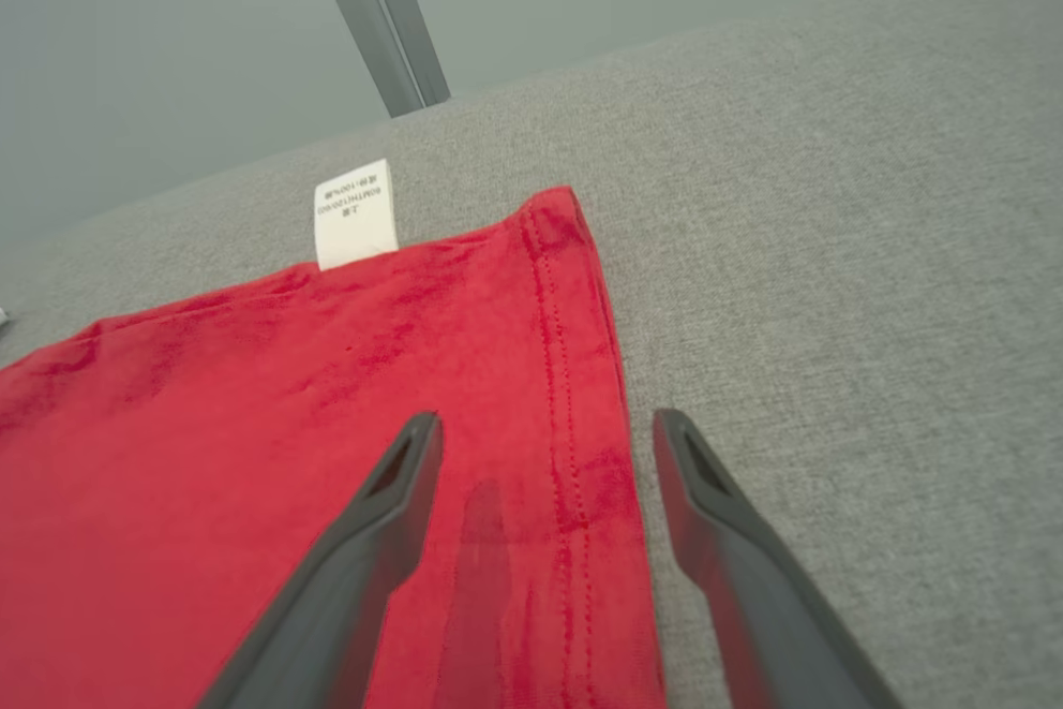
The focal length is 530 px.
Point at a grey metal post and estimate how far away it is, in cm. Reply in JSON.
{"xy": [393, 54], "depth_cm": 49.2}
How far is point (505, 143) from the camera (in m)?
0.224
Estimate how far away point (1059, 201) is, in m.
0.140
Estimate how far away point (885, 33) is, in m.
0.216
